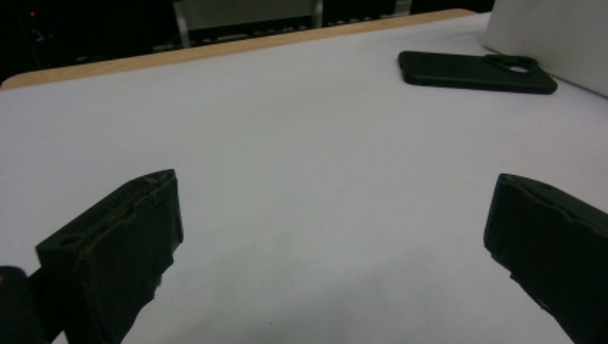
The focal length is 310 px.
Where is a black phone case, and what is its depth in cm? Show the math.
Location: (505, 73)
Opposite edges: (401, 65), (550, 76)
Apparent size = √((550 − 401)² + (76 − 65)²) = 149 px
Physical size ≈ 16.4 cm
Depth = focal length × physical size / apparent size = 310 × 16.4 / 149 = 34.1 cm
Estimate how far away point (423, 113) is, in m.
0.298
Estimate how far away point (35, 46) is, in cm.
109.1
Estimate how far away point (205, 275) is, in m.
0.167
